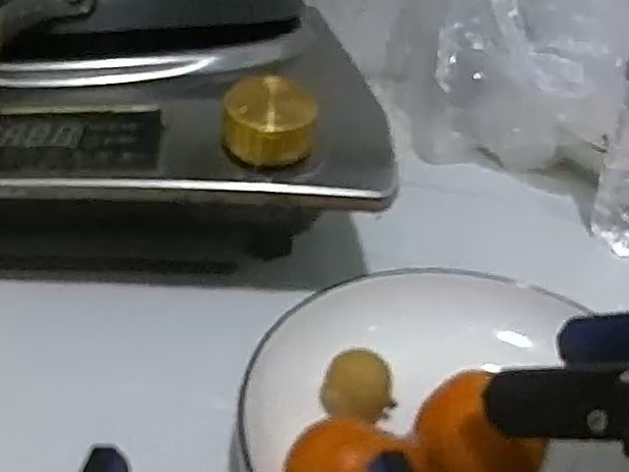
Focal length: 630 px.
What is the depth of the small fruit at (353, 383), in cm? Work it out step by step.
Physical span: about 2.4 cm
Edge pixels: (325, 378), (392, 391)
Span in pixels = sqrt((392 - 325)^2 + (391 - 378)^2) = 68 px
Distance from the camera = focal length * physical span / span in pixels = 630 * 2.4 / 68 = 22.2 cm
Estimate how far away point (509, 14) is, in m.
0.372
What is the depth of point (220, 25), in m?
0.360
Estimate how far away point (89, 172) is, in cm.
25.0
